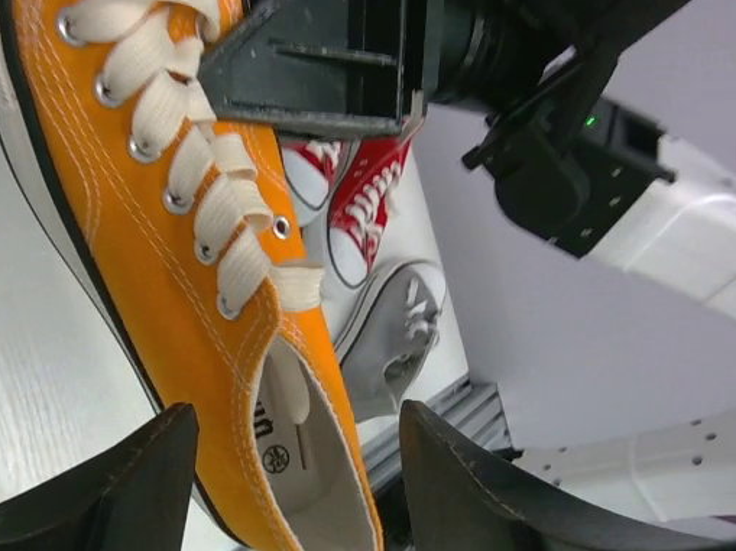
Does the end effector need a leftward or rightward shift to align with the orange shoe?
Left.

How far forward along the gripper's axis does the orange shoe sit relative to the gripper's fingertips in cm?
Approx. 5 cm.

